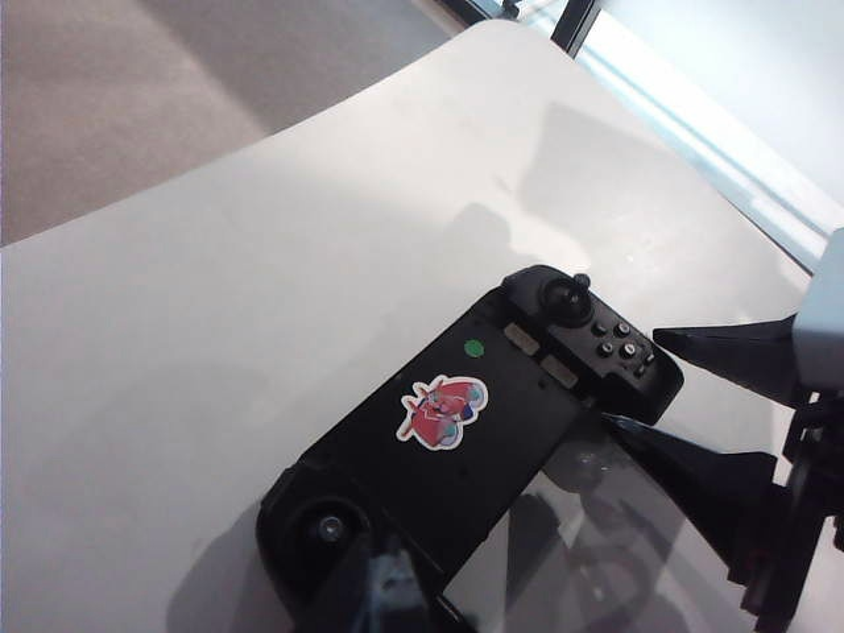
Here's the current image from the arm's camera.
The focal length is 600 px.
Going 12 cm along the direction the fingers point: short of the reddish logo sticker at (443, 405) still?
Yes
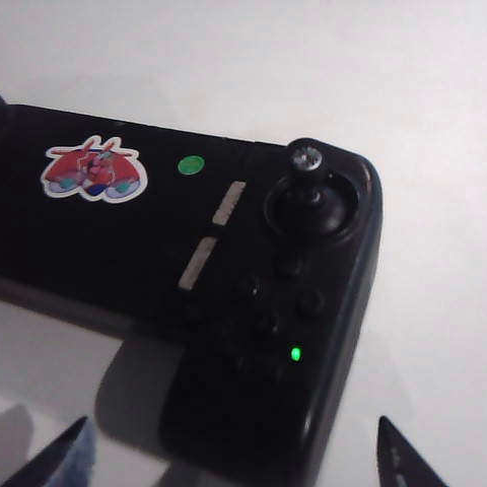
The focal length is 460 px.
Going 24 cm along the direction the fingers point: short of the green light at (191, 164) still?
No
